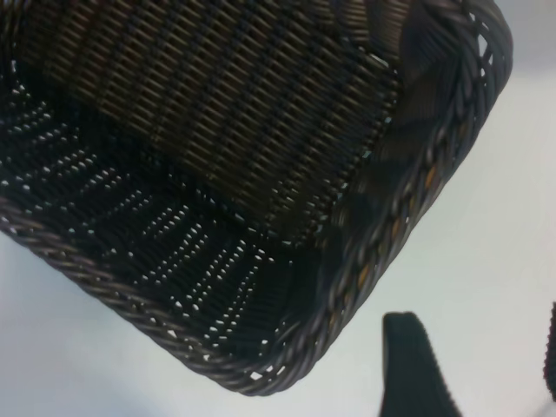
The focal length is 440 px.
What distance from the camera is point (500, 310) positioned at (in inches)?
10.86

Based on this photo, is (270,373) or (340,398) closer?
(270,373)

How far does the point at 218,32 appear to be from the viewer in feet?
0.923

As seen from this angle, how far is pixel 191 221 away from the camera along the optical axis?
290 mm

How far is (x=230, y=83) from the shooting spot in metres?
0.285

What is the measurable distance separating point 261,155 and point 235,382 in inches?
5.39

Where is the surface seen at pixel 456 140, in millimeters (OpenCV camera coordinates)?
(69, -23, 177)

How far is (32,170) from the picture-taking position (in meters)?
0.258

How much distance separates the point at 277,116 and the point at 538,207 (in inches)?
6.58

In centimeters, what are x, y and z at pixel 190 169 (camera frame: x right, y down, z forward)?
(-6.0, -2.0, 29.6)

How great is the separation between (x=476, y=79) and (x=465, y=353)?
0.595 ft

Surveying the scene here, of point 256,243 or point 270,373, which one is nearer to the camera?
point 270,373

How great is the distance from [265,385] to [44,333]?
0.673 ft

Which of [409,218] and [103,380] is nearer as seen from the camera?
[409,218]

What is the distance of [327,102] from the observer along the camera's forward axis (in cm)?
27.5

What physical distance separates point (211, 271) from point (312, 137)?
10.3 centimetres

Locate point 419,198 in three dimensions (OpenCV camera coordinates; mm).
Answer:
(57, 0, 185)

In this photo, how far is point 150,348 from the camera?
31.4 centimetres

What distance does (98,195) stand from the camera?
27.0 cm

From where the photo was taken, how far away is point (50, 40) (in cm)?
29.9

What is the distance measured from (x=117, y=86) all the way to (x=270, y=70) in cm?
10.3
